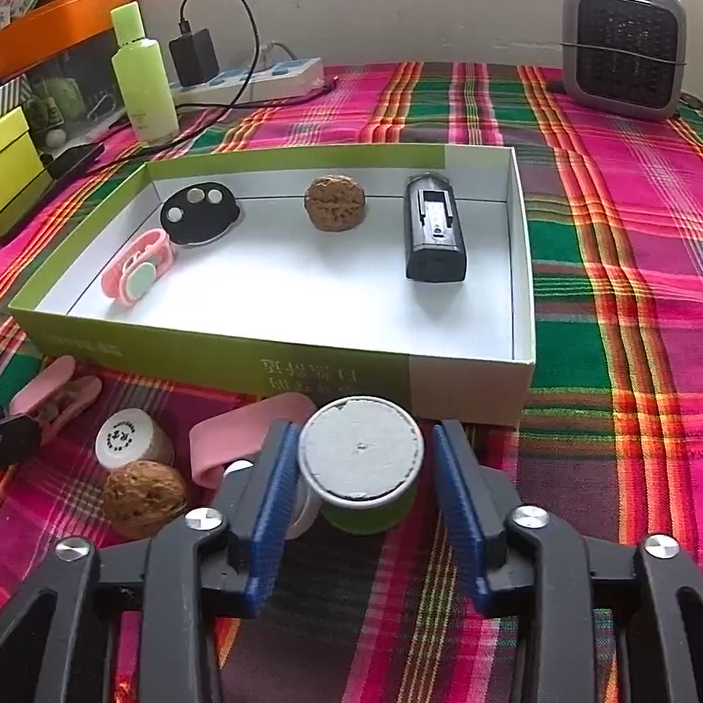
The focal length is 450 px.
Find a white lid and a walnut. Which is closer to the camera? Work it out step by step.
White lid: at (360, 457), depth ≈ 10.6 cm
Walnut: at (334, 203), depth ≈ 22.2 cm
Comparison: 10.6 < 22.2
Closer to the camera: white lid
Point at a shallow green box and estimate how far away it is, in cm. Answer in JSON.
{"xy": [365, 370], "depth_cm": 13.9}
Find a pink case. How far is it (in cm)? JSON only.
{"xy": [137, 275], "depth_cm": 21.5}
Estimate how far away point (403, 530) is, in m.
0.128
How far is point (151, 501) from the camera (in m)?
0.121
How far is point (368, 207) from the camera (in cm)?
25.0
